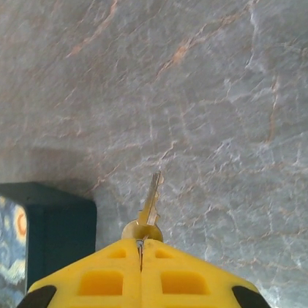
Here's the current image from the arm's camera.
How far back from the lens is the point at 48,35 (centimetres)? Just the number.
39.1
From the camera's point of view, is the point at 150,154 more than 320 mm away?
No.
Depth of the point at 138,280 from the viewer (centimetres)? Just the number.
6.7
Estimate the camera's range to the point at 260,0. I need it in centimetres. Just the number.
18.6
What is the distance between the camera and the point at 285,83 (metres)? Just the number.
0.175
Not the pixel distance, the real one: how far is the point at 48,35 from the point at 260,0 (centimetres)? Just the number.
30.6
